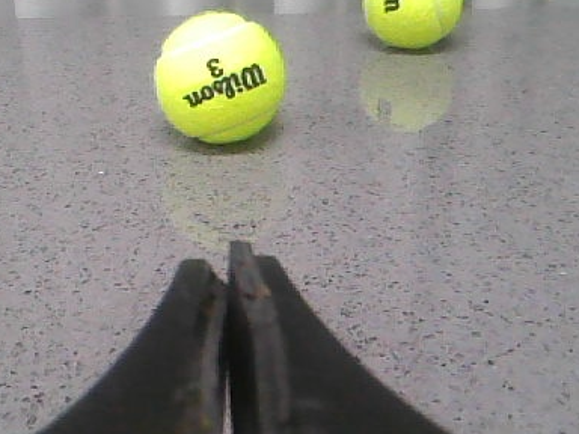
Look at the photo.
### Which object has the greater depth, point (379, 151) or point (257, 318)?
point (379, 151)

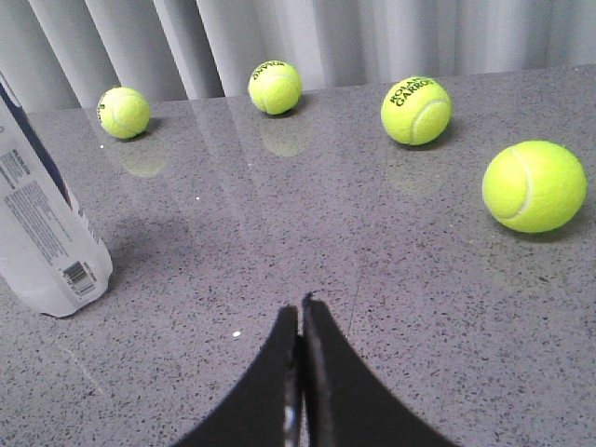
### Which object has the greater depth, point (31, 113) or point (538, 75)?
point (31, 113)

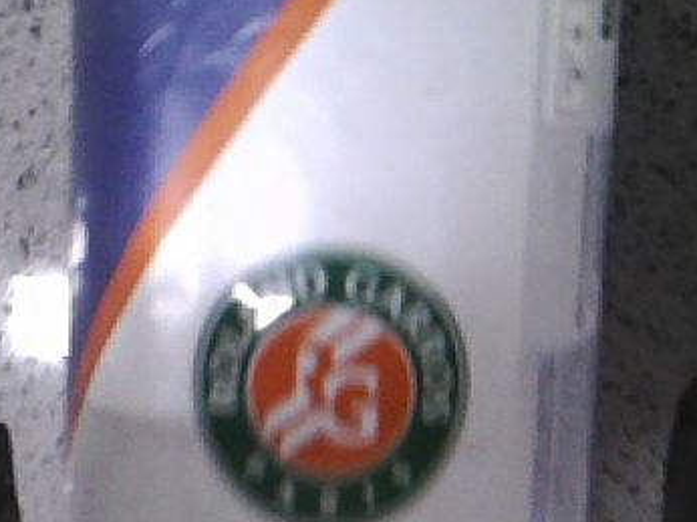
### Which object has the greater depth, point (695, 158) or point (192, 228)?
point (695, 158)

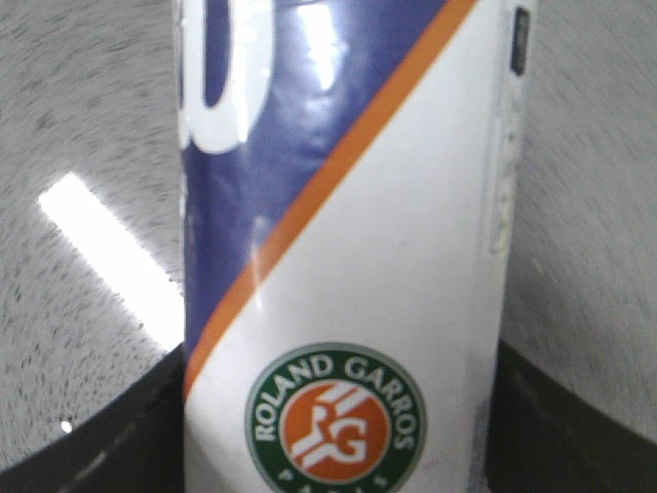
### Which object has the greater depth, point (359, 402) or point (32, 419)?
point (32, 419)

